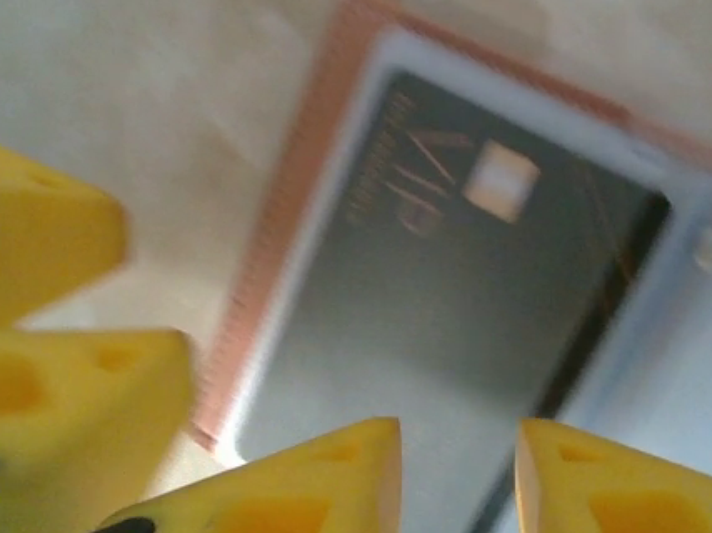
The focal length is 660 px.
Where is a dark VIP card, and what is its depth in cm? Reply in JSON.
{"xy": [479, 255], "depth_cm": 12.2}
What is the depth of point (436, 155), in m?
0.123
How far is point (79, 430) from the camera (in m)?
0.072
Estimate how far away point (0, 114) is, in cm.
15.9
